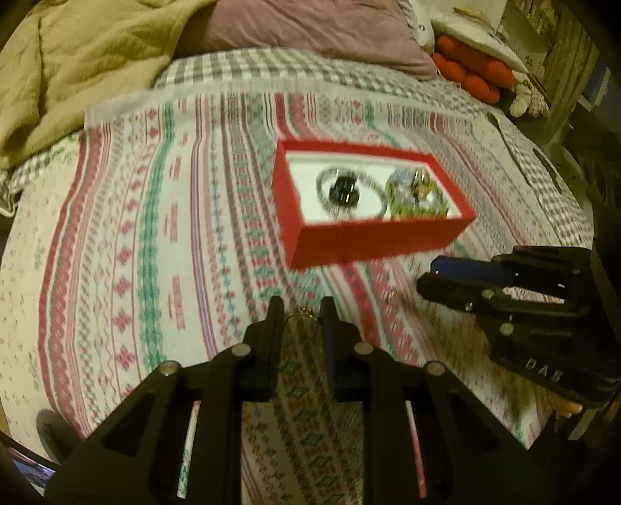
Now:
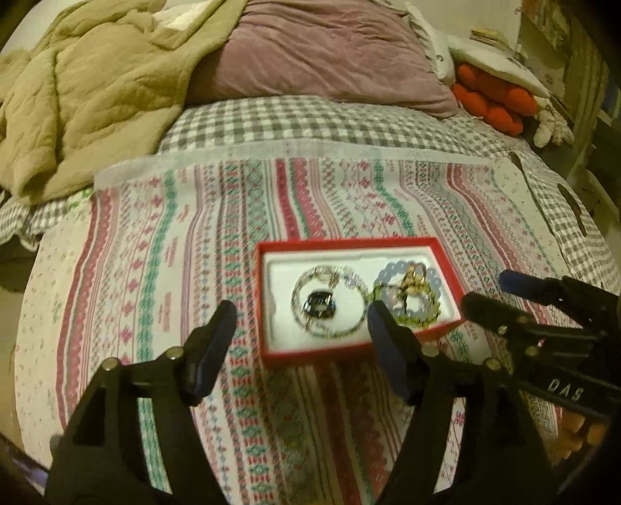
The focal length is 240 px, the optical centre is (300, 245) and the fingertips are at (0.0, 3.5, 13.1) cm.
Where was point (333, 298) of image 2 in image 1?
[356, 186]
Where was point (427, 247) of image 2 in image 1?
[426, 164]
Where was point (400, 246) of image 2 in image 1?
[403, 159]
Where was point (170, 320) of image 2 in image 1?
[178, 230]
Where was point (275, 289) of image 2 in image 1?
[297, 183]
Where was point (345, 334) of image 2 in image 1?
[371, 218]
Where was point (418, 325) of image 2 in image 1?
[434, 216]
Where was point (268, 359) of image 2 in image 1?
[304, 231]
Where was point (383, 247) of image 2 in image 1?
[389, 157]
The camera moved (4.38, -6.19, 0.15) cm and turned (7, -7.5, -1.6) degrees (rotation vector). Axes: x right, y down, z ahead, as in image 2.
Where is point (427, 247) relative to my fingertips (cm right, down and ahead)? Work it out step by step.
Match in image 1: (426, 164)
Lens distortion: too large to triangulate
Estimated depth ≈ 22.3 cm
Right of the camera ≈ 13.2 cm
Down from the camera ≈ 0.3 cm
From the fingertips = (right, down, depth) - fingertips = (13.2, 0.3, 22.3) - (0.0, 3.5, 13.1) = (13.2, -3.2, 9.2) cm
Between the fingers? no
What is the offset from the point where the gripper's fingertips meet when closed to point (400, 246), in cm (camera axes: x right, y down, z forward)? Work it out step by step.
Match in image 1: (403, 159)
Lens distortion: too large to triangulate
Estimated depth ≈ 21.8 cm
Right of the camera ≈ 9.7 cm
Down from the camera ≈ 0.1 cm
From the fingertips = (right, down, depth) - fingertips = (9.7, 0.1, 21.8) - (0.0, 3.5, 13.1) = (9.7, -3.4, 8.7) cm
Between the fingers? no
